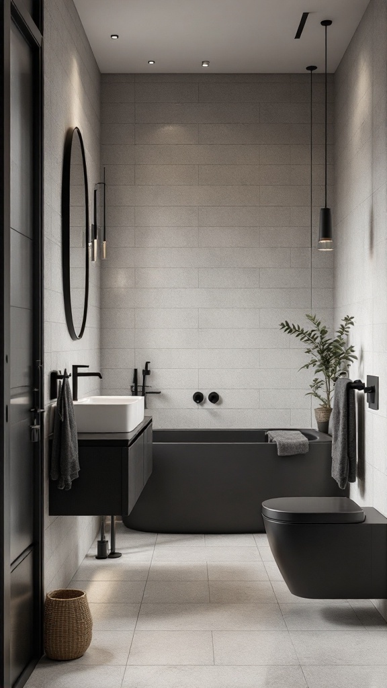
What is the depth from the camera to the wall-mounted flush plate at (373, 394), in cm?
382.4
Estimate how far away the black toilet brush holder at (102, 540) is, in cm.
432.8
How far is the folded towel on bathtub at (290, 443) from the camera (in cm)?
466.0
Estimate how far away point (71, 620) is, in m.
2.990
